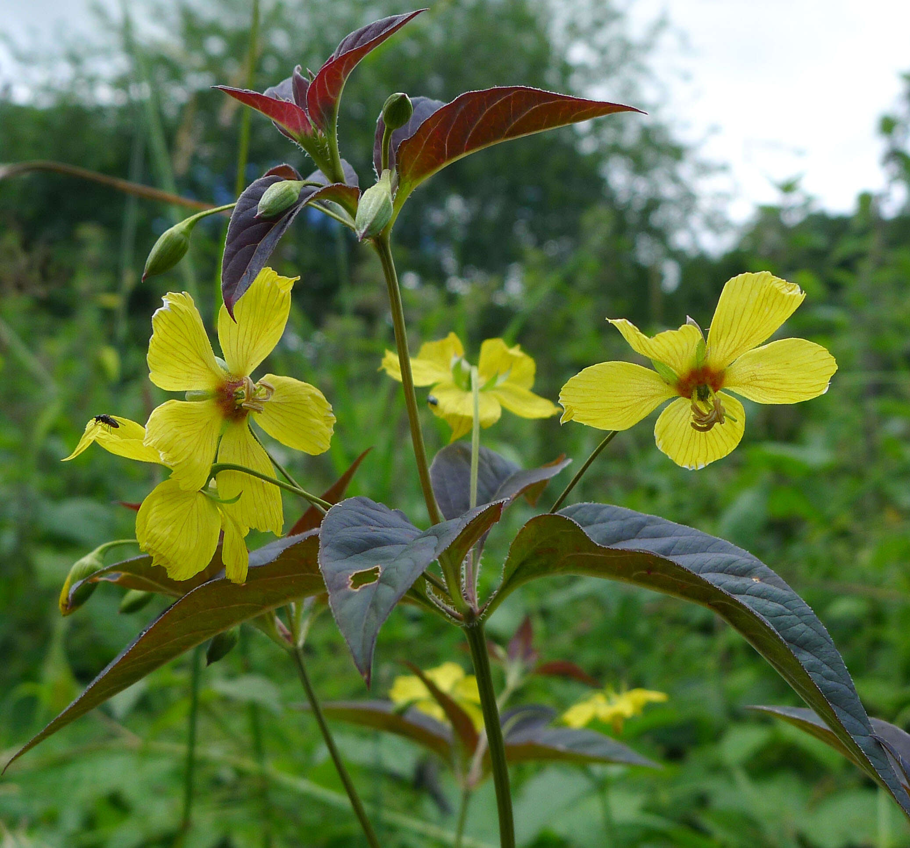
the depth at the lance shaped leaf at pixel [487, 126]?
The lance shaped leaf at pixel [487, 126] is at a depth of 4.0 inches.
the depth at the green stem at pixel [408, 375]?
The green stem at pixel [408, 375] is at a depth of 4.1 inches.
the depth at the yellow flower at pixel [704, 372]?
The yellow flower at pixel [704, 372] is at a depth of 4.3 inches.
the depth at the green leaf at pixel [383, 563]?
The green leaf at pixel [383, 563] is at a depth of 3.5 inches.
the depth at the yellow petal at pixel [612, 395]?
The yellow petal at pixel [612, 395] is at a depth of 4.1 inches.
